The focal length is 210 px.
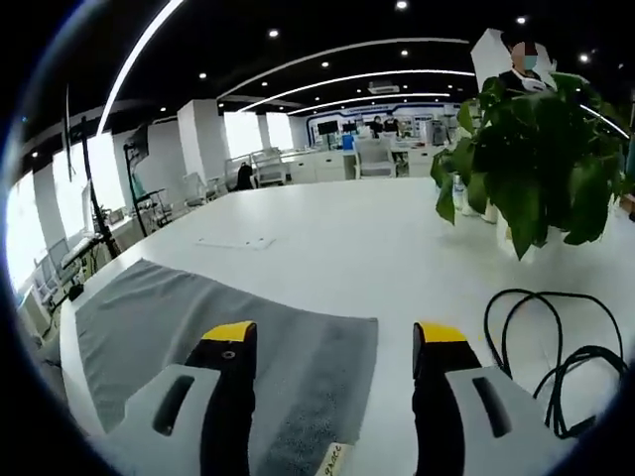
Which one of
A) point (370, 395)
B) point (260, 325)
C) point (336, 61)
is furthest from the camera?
point (336, 61)

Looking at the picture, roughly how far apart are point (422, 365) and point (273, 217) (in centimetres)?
58.3

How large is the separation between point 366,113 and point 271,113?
2.83 meters

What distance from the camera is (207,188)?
134.33 inches

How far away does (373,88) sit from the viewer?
4.89 metres

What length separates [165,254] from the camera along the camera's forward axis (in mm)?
485

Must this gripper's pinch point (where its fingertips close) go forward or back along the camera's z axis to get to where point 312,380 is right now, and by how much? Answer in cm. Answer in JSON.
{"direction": "forward", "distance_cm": 3.3}

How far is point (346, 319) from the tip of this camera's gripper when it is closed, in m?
0.11

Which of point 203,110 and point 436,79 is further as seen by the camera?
point 436,79

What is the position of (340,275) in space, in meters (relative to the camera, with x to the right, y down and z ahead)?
(0.019, 0.065, 0.309)

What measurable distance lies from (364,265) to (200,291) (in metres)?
0.28

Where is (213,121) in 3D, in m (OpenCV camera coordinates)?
(-2.667, -2.576, 3.877)

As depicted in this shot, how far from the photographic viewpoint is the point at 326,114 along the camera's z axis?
18.324ft

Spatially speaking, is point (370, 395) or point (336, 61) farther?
point (336, 61)

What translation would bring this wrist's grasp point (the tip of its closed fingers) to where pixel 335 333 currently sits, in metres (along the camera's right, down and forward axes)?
(-0.003, 0.057, 0.083)

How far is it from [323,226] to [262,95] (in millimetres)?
5966

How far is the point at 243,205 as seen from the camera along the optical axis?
808 mm

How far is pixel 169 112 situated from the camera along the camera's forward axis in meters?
3.35

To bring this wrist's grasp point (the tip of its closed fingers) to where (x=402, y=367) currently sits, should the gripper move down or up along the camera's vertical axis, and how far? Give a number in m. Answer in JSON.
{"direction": "down", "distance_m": 0.072}

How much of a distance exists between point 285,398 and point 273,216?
0.53 metres

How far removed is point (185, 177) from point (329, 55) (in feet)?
12.05

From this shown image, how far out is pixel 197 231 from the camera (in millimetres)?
618

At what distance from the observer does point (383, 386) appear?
0.14 m

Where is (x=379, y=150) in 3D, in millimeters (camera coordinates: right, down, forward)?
(642, -1018, 2431)

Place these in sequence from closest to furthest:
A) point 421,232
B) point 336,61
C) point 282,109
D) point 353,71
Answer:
1. point 421,232
2. point 336,61
3. point 353,71
4. point 282,109

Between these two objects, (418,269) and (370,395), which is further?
(418,269)

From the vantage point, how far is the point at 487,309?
18.1 centimetres
